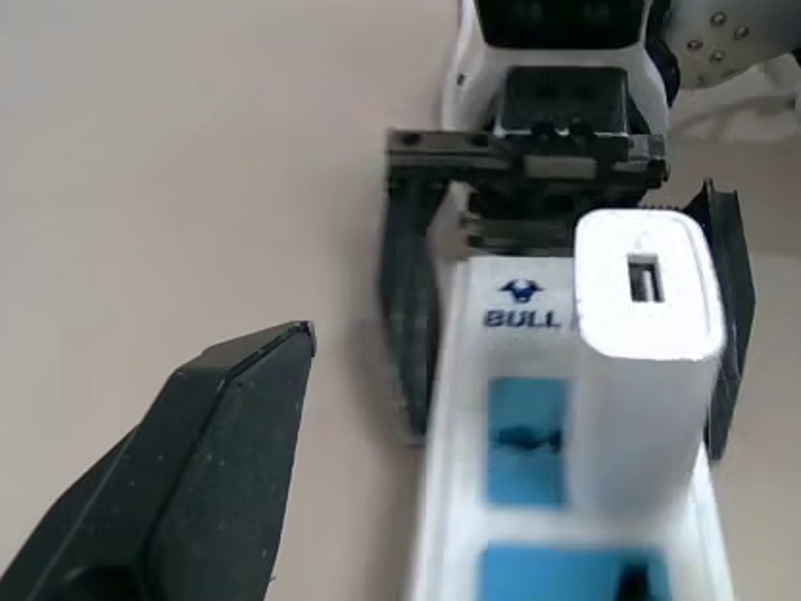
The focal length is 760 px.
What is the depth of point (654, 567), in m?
0.137
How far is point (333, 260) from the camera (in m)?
0.266
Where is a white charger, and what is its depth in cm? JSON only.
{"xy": [652, 331], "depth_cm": 12.3}
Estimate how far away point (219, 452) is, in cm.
7.3
